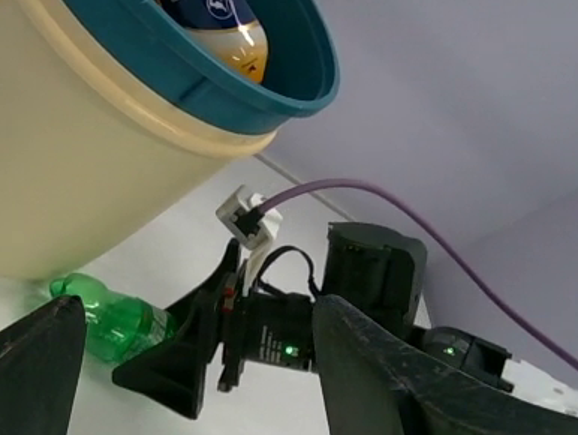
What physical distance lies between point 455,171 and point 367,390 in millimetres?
946

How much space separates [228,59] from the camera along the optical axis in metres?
0.346

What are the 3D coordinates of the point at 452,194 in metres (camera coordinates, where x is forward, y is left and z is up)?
(1.047, -0.278, 0.039)

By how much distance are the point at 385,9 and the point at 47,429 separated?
2.424 feet

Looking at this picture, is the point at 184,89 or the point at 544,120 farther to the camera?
the point at 544,120

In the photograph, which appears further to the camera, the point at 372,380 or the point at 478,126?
the point at 478,126

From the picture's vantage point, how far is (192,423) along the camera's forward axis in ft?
1.736

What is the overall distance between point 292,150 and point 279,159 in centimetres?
2.6

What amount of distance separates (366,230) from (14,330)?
0.352 metres

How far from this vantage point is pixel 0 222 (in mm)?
380

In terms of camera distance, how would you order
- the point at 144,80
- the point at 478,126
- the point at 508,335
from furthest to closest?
the point at 508,335
the point at 478,126
the point at 144,80

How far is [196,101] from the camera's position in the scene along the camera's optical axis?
0.311m

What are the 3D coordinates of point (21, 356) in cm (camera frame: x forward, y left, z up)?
(10.0, 4.8, -2.5)

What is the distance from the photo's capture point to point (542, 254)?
1.051 meters

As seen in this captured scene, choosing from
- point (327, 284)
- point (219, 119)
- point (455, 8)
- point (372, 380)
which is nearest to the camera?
point (372, 380)

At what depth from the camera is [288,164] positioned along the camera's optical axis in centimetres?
94.8

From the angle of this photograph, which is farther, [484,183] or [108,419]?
[484,183]

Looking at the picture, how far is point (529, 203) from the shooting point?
1084 mm

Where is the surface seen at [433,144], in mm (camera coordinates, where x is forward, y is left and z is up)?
(951, -222, 112)

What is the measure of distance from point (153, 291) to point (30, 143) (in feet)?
0.903

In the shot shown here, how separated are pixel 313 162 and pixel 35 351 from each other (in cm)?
85.8

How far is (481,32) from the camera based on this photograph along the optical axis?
807 mm

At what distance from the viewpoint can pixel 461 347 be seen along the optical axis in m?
0.436
